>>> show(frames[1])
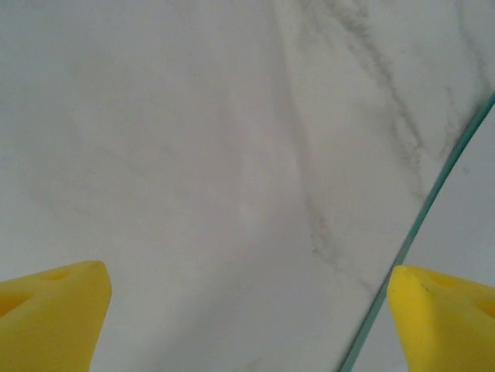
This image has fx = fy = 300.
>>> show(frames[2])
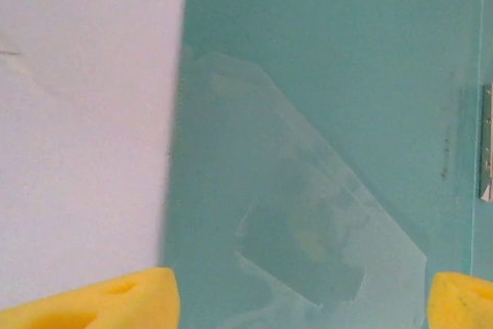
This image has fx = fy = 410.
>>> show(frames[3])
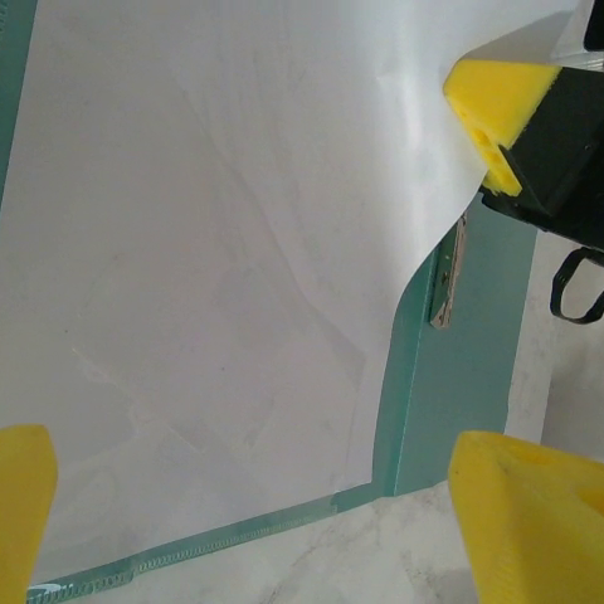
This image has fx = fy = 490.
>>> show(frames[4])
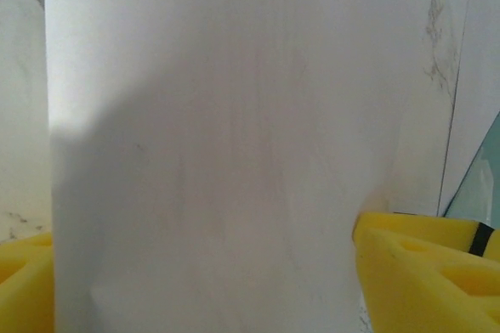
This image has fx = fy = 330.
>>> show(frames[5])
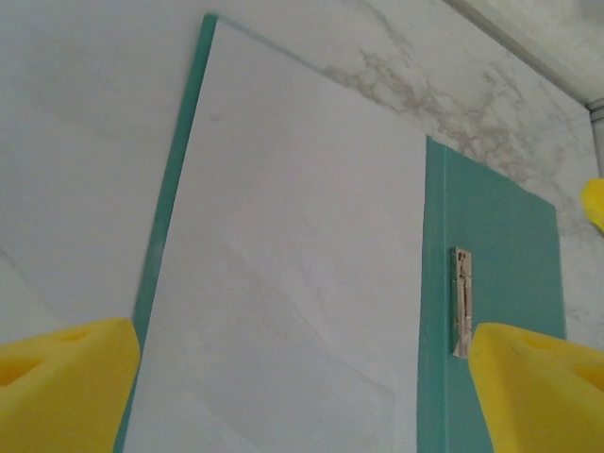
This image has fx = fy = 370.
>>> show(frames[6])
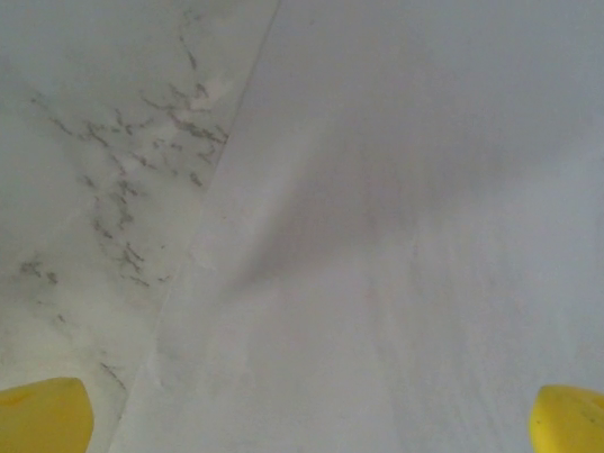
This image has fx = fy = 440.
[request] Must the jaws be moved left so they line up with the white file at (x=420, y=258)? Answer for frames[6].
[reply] No.
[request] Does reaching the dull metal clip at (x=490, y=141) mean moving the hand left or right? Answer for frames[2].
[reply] Right.
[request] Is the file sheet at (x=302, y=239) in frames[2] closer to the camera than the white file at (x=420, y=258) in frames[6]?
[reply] No.
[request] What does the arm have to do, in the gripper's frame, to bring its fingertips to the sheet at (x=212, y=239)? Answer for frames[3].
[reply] Left by 1.5 centimetres, up by 0.8 centimetres, forward by 8.8 centimetres.
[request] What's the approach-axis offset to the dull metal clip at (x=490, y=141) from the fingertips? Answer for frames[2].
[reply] 23.7 centimetres.
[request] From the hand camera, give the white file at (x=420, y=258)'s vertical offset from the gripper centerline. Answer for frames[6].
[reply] Up by 0.3 centimetres.
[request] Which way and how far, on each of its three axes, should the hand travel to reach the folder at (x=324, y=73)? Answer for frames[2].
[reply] Right by 0.9 centimetres, up by 0.6 centimetres, forward by 15.4 centimetres.
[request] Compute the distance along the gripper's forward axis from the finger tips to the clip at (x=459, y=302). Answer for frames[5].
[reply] 18.8 centimetres.
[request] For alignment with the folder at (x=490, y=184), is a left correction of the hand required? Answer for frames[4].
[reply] No.
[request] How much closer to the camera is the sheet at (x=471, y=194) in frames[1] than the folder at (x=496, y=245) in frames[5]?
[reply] 15.6 centimetres.
